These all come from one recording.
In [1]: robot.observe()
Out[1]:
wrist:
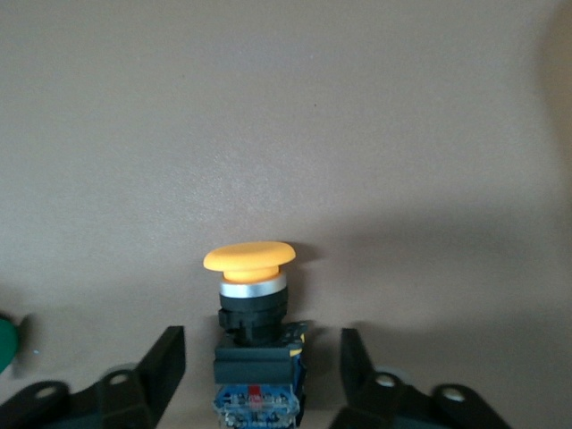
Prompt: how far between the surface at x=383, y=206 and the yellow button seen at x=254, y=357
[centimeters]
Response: 8.6 cm.

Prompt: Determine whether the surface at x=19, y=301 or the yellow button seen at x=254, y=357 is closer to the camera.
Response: The yellow button seen at x=254, y=357.

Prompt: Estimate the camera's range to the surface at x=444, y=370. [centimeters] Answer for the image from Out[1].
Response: 15.5 cm.

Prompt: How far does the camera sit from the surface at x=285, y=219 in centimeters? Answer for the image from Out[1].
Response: 16.6 cm.

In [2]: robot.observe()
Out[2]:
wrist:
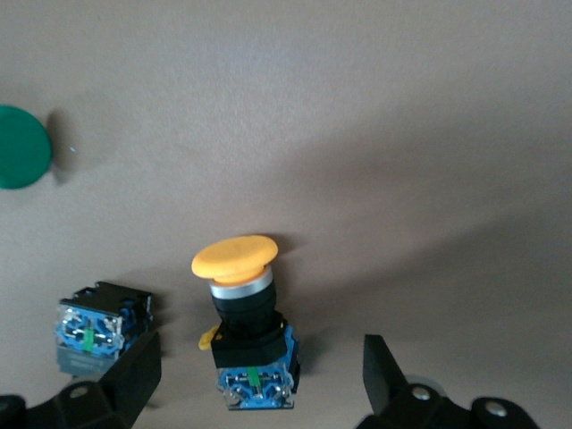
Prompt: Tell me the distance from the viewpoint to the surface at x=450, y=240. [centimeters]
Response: 15.8 cm.

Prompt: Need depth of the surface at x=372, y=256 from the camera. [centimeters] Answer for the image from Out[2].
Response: 16.5 cm.

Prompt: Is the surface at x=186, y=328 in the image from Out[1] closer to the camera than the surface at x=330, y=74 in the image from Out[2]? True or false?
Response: False.

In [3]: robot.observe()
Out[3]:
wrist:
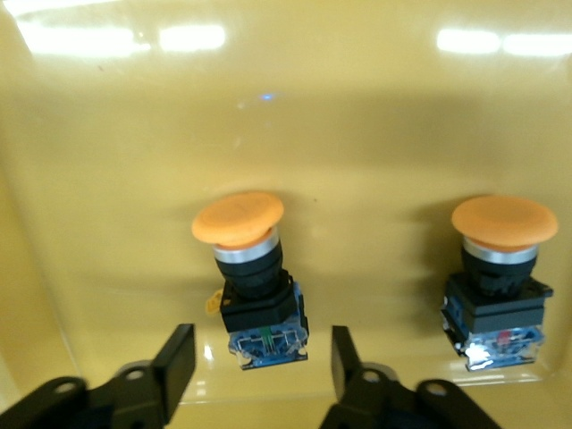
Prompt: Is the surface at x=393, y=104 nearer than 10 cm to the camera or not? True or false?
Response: False.

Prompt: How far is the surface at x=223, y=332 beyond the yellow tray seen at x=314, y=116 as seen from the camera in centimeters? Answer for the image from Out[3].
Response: 4.2 cm.

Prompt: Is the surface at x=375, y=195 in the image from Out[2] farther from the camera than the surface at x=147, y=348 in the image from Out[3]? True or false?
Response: False.

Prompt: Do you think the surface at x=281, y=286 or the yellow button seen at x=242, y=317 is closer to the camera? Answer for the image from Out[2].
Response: The yellow button seen at x=242, y=317.

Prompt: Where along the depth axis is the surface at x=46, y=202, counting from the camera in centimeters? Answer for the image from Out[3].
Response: 16.3 cm.

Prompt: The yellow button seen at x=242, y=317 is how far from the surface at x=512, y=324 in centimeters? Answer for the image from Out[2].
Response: 12.6 cm.

